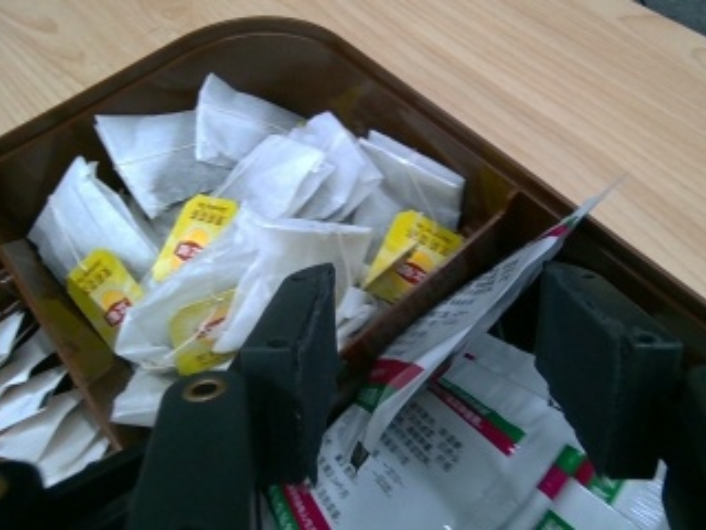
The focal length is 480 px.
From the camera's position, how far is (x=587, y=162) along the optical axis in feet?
0.688

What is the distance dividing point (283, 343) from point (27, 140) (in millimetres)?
143

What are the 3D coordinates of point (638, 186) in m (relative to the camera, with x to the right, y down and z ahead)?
(0.126, -0.035, 0.200)

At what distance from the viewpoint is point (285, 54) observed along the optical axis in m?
0.185

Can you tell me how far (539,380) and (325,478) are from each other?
0.211 feet

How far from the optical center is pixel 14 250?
163 mm

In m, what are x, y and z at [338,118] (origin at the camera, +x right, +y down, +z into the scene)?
(-0.005, -0.058, 0.190)

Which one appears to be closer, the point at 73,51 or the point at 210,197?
the point at 210,197

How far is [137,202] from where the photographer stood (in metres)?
0.170

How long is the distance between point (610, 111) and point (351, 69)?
5.35 inches

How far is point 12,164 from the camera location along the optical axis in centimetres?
16.8

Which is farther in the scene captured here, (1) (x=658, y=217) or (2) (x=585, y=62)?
(2) (x=585, y=62)

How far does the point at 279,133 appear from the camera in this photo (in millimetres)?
193

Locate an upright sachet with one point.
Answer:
(484, 303)

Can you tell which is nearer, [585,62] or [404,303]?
[404,303]

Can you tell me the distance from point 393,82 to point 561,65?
13.4cm

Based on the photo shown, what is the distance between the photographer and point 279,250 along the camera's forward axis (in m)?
0.143

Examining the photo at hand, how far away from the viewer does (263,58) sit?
0.618 ft
